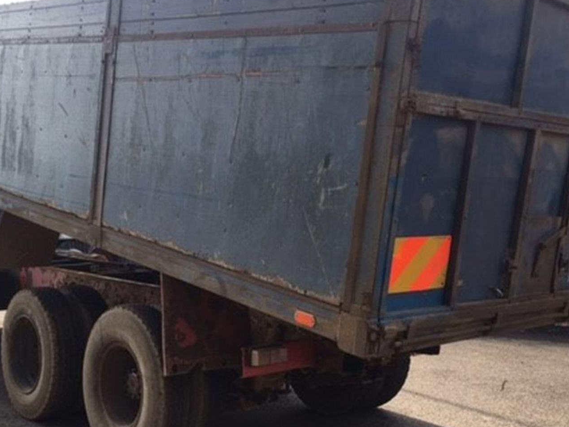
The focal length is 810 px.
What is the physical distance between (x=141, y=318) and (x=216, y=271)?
0.84m

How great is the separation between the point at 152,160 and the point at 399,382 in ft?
9.66

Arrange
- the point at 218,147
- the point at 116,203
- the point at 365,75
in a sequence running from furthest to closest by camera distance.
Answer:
the point at 116,203, the point at 218,147, the point at 365,75

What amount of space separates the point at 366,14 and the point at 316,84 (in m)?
0.44

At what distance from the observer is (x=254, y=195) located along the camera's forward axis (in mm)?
4446

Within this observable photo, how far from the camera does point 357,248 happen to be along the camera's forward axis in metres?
3.89

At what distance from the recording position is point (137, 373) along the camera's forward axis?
552 centimetres

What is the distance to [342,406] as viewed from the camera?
22.1ft

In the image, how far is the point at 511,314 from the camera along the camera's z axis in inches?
185

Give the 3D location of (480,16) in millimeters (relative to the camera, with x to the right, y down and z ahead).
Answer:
(1009, -1014, 4184)

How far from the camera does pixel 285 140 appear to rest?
4.28 m

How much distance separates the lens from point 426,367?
896cm

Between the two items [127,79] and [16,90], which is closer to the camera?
[127,79]

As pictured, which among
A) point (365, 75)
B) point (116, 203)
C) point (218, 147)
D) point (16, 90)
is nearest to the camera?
point (365, 75)

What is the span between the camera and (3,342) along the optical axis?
6.76 metres

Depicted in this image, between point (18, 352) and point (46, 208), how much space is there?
1302 mm

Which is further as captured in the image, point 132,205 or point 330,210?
point 132,205

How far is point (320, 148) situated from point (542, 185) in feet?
4.93

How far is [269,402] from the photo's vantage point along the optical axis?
5.72 metres

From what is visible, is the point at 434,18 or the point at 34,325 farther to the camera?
the point at 34,325

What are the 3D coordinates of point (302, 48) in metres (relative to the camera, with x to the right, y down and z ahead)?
(0.09, -0.86, 4.24)

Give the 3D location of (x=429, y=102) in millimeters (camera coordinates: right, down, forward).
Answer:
(699, -538, 3920)

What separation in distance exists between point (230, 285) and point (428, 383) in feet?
13.7
